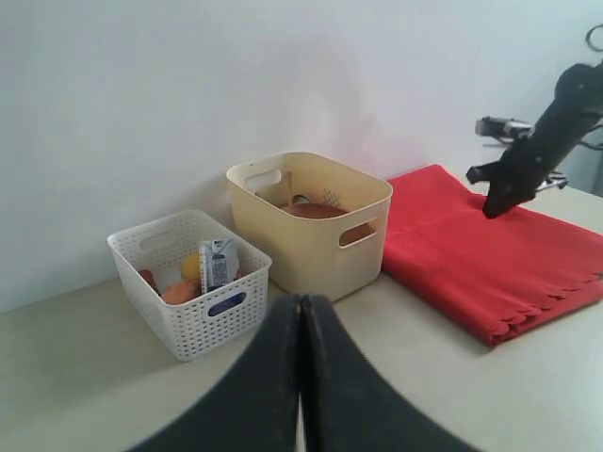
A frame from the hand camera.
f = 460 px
distance to the point at x=325, y=152 minus distance to the point at x=194, y=384:
12.7 in.
camera-to-point at x=344, y=24 distance:
29.8 in.
the point at x=84, y=97 distance to camera:
23.3 in.
range delta the point at x=144, y=138 minus the point at x=83, y=421:
6.8 in.
depth at the point at x=189, y=431:
2.4 in.
the point at x=194, y=384 to the point at x=84, y=97 straight line:
14.9 in.
distance from the point at x=189, y=431 to the point at x=325, y=152:
31.3 in.
Euclidean the point at x=83, y=421–the point at x=144, y=138:
14.2 in.
